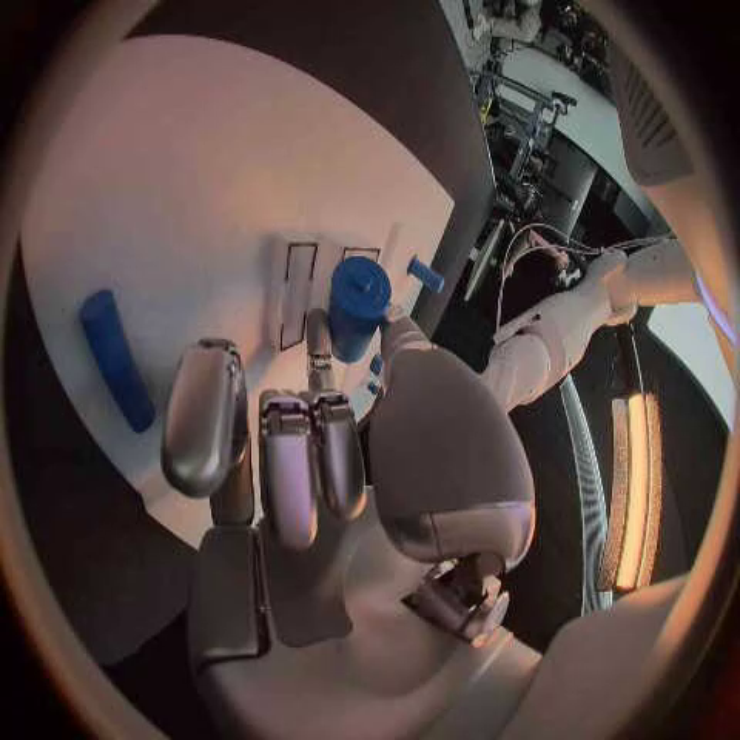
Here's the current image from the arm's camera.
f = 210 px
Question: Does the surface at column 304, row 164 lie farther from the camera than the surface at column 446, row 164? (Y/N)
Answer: N.

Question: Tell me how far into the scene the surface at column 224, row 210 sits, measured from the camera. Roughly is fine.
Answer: 65 millimetres.

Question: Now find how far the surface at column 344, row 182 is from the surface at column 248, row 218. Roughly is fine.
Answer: 61 millimetres.

